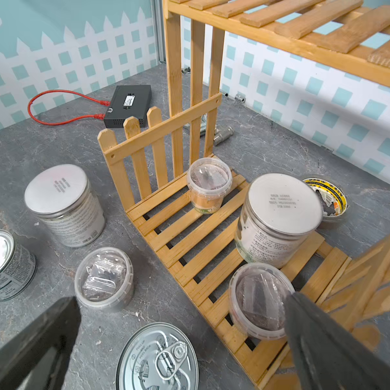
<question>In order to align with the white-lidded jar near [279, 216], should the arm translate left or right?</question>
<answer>right</answer>
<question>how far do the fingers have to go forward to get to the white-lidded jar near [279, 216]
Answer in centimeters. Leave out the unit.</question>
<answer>14.9</answer>
